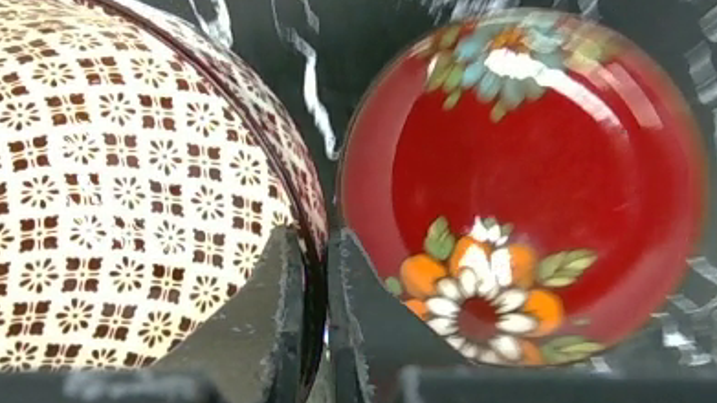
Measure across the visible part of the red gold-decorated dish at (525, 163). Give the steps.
Real span ≈ 15.8 cm
Edge pixels: (401, 55), (655, 309)
Apparent span = √((655 - 401)² + (309 - 55)²) = 359 px
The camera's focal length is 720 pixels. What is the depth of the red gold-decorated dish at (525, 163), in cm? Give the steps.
Distance from the camera = focal length · real span / apparent span = 720 · 15.8 / 359 = 31.7 cm
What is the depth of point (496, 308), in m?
0.329
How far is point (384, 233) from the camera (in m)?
0.334
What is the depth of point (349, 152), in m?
0.330
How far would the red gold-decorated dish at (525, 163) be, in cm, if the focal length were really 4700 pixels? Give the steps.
Distance from the camera = focal length · real span / apparent span = 4700 · 15.8 / 359 = 206.9 cm
